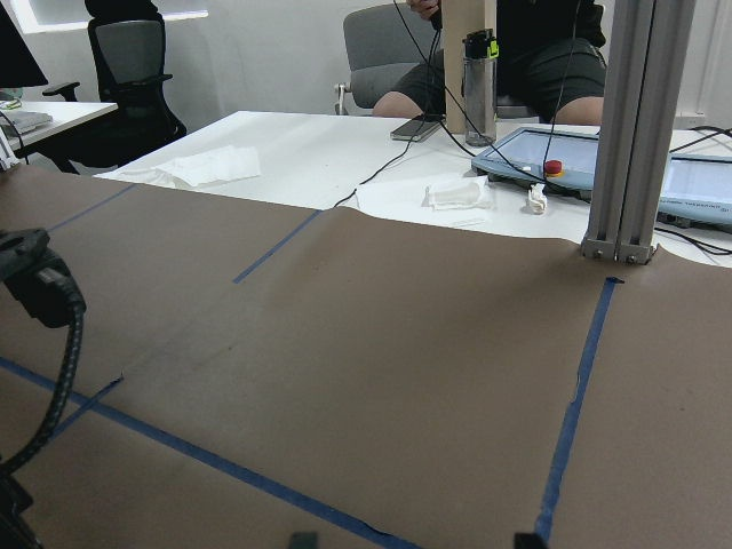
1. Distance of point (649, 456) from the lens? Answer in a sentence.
The camera sees point (649, 456) at a depth of 37.6 cm.
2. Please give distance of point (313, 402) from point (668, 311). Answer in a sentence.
Between point (313, 402) and point (668, 311), the distance is 34.2 cm.
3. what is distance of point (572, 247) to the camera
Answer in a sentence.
Point (572, 247) sits 60.6 cm from the camera.
